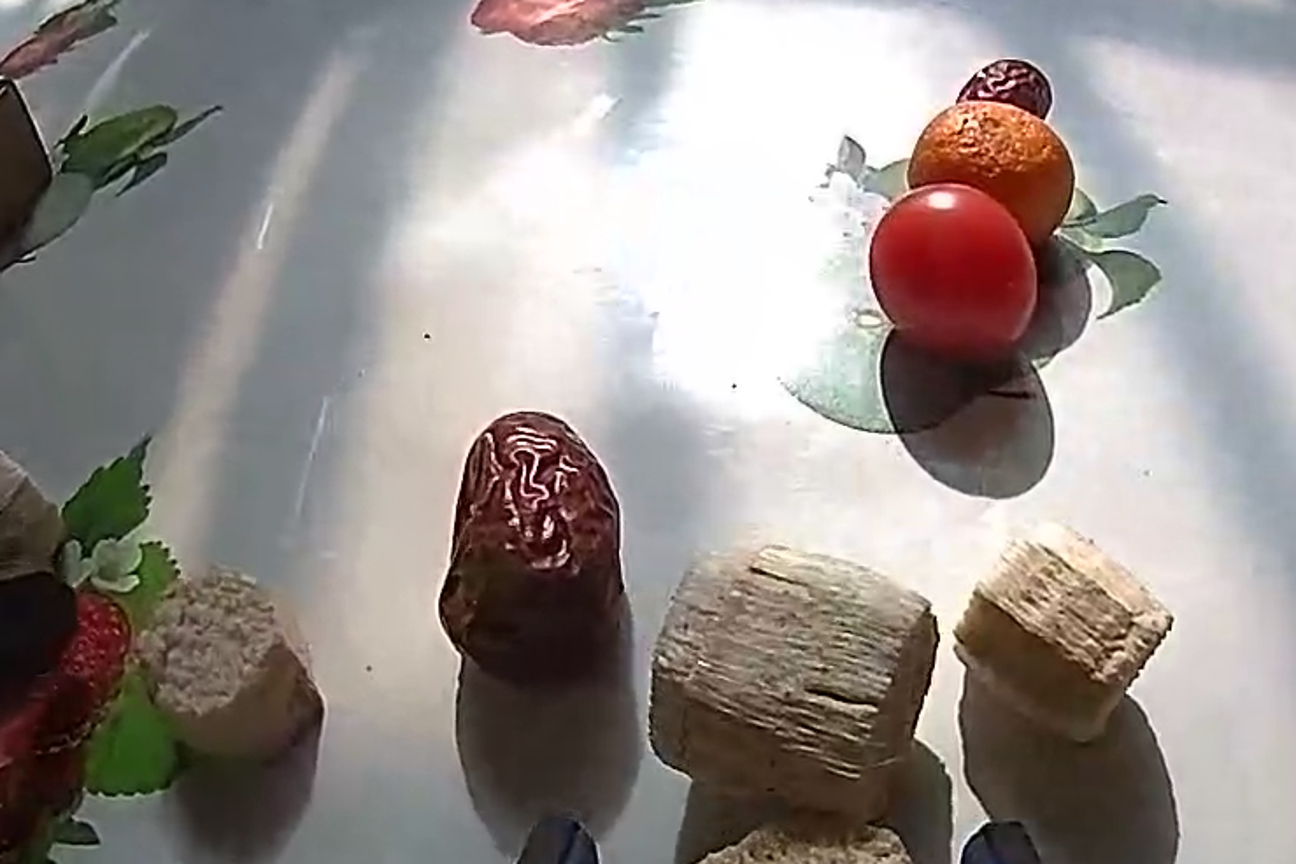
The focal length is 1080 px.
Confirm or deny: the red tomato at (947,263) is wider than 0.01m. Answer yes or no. Yes.
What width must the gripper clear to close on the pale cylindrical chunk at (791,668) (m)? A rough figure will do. 0.03
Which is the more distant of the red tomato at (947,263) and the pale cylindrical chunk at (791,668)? red tomato
